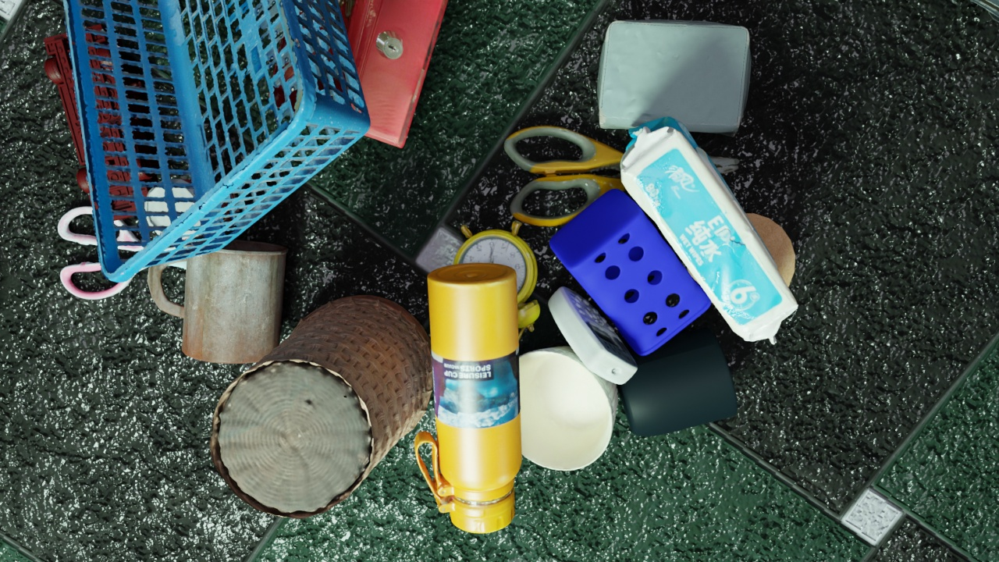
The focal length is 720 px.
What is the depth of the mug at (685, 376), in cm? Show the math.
Endpoints: (621, 399), (730, 372)
Physical size ≈ 10.5 cm
Apparent size = √((730 − 621)² + (399 − 372)²) = 112 px
Distance from the camera = focal length × physical size ÷ apparent size = 720 × 10.5 ÷ 112 = 67.5 cm
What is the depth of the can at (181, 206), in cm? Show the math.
Endpoints: (183, 179), (183, 238)
Physical size ≈ 5.4 cm
Apparent size = 238 − 179 = 59 px
Distance from the camera = focal length × physical size ÷ apparent size = 720 × 5.4 ÷ 59 = 65.9 cm
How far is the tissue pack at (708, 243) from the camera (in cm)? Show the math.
Endpoints: (629, 133), (778, 330)
Physical size ≈ 20.8 cm
Apparent size = √((778 − 629)² + (330 − 133)²) = 247 px
Distance from the camera = focal length × physical size ÷ apparent size = 720 × 20.8 ÷ 247 = 60.6 cm
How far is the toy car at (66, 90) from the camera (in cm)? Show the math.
Endpoints: (65, 33), (118, 211)
Physical size ≈ 17.4 cm
Apparent size = √((118 − 65)² + (211 − 33)²) = 186 px
Distance from the camera = focal length × physical size ÷ apparent size = 720 × 17.4 ÷ 186 = 67.4 cm
